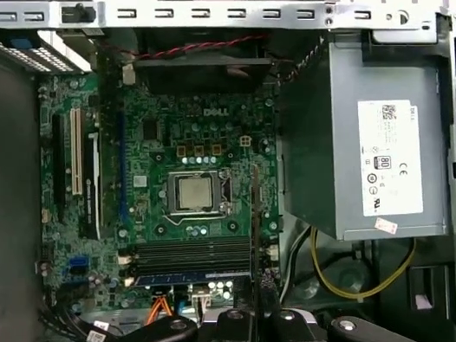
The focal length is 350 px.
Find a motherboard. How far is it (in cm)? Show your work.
Pixel: (150, 190)
Opposite edges: (42, 183), (277, 184)
Size in the image = √((277 − 42)² + (184 − 183)²) = 235 px
Real size ≈ 24.2 cm
Distance = focal length × real size / size in the image = 350 × 24.2 / 235 = 36.0 cm
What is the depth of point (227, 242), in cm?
36.1
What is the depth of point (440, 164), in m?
0.234
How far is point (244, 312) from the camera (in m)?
0.117
